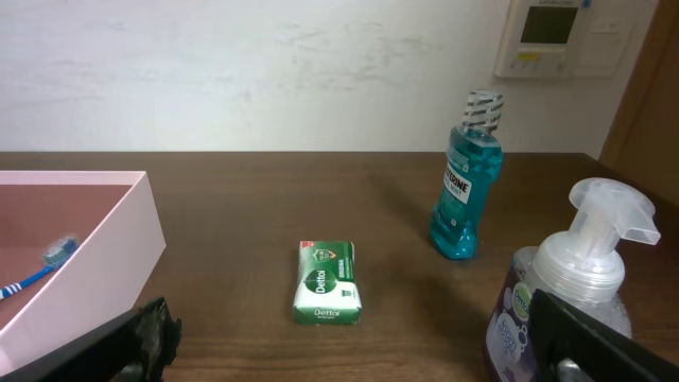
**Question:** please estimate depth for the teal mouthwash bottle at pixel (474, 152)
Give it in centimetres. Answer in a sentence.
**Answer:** The depth of the teal mouthwash bottle at pixel (474, 152) is 32.8 centimetres.

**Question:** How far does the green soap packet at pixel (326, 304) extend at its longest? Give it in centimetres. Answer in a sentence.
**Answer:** The longest side of the green soap packet at pixel (326, 304) is approximately 7.9 centimetres.

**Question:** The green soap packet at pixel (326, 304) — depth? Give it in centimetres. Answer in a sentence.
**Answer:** In camera coordinates, the green soap packet at pixel (326, 304) has a depth of 28.5 centimetres.

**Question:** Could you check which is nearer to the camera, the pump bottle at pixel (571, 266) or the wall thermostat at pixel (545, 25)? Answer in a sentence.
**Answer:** In the comparison between the pump bottle at pixel (571, 266) and the wall thermostat at pixel (545, 25), the closer to the camera is the pump bottle.

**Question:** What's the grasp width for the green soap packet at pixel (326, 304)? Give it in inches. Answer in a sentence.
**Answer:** Edge to edge, the green soap packet at pixel (326, 304) spans 1.9 inches.

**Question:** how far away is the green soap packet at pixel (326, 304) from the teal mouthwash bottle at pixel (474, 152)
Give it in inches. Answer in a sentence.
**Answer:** The estimated distance from the green soap packet at pixel (326, 304) to the teal mouthwash bottle at pixel (474, 152) is 7.7 inches.

